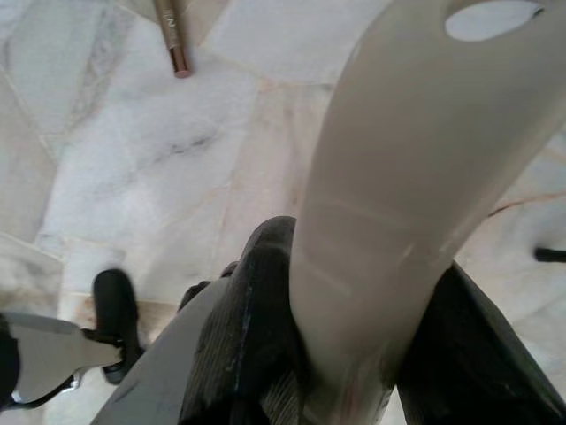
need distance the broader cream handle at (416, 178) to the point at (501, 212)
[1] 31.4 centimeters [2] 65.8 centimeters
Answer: 2
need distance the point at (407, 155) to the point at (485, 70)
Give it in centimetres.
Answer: 2.0 centimeters.
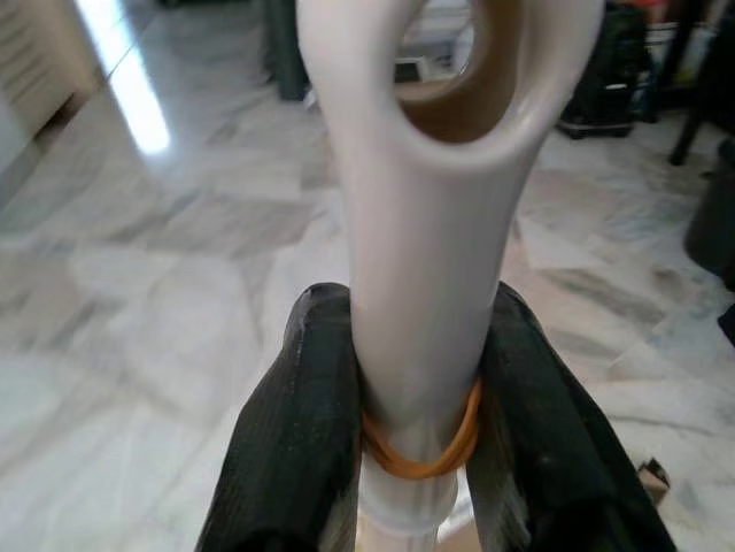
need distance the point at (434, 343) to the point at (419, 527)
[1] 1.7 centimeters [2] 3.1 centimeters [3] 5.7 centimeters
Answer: 3
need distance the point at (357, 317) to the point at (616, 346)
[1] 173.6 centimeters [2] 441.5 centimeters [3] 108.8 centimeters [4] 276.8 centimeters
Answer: 3
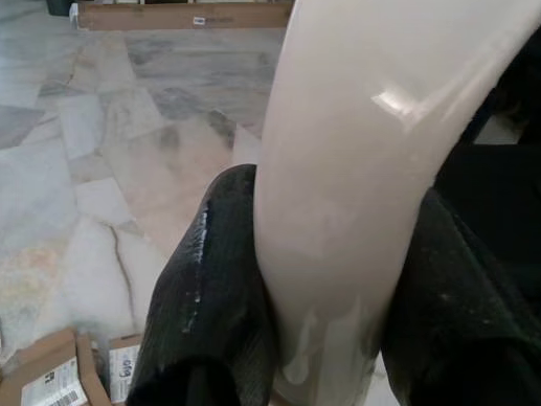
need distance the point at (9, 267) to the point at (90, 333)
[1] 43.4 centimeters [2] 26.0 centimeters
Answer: 2
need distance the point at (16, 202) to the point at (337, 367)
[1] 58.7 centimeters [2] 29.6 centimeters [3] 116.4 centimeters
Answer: 3
